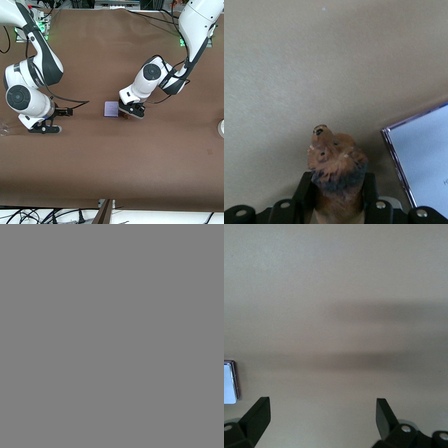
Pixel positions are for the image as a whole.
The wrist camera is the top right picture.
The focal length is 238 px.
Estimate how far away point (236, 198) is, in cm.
17.4
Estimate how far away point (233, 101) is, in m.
0.18
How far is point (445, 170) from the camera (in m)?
0.19
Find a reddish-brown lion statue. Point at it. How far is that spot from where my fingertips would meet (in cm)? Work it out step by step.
Where the fingertips would meet: pixel (338, 187), depth ≈ 16.4 cm
Reddish-brown lion statue: pixel (335, 175), depth ≈ 13.1 cm
Ahead = object depth - fingertip depth = 13.1 - 16.4 = -3.3 cm
Right of the fingertips ≈ 0.1 cm
Down from the fingertips ≈ -1.9 cm
Straight-line distance = sqrt(ahead^2 + right^2 + down^2) = sqrt((-3.3)^2 + 0.1^2 + (-1.9)^2) = 3.8 cm
